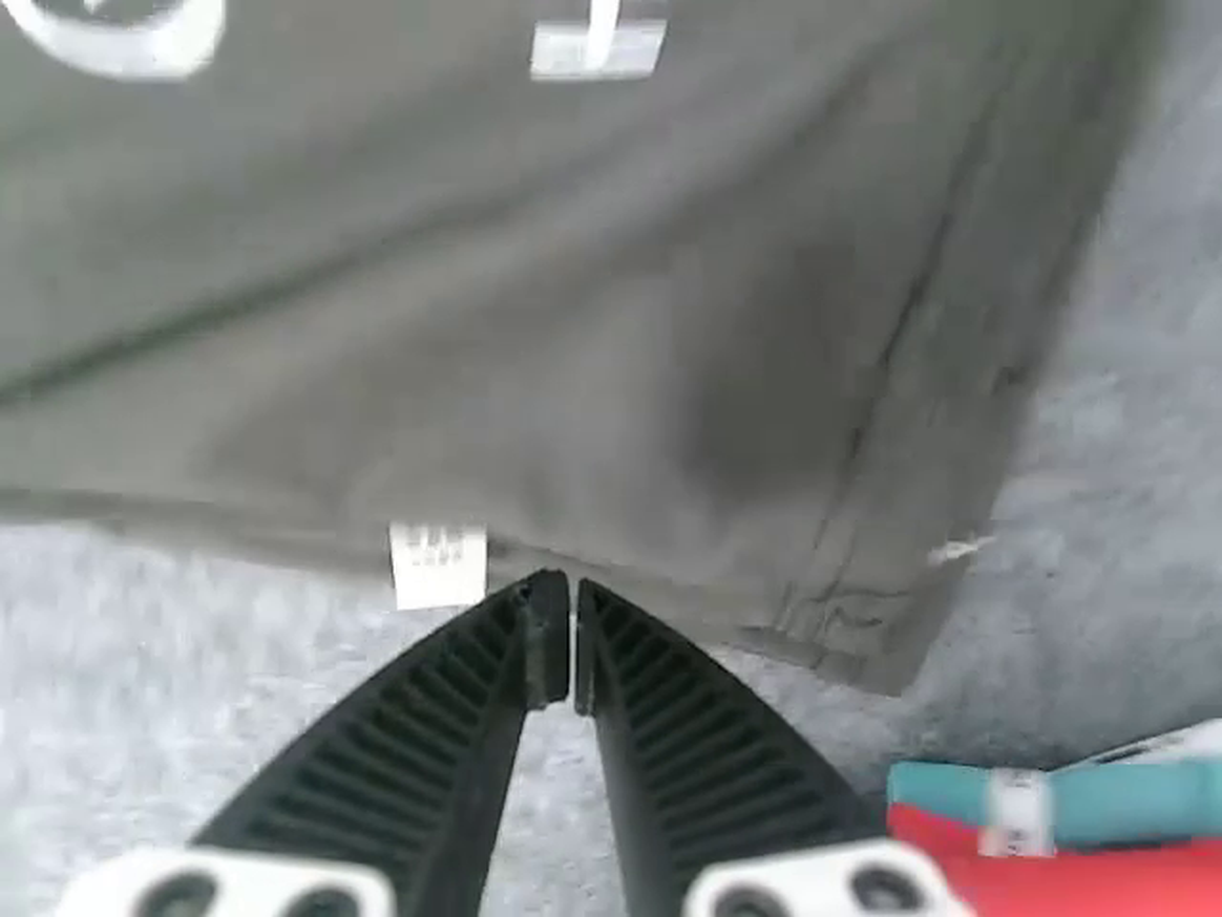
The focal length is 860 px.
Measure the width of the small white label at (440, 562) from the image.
1.8cm
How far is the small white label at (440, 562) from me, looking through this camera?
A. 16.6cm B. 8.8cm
A
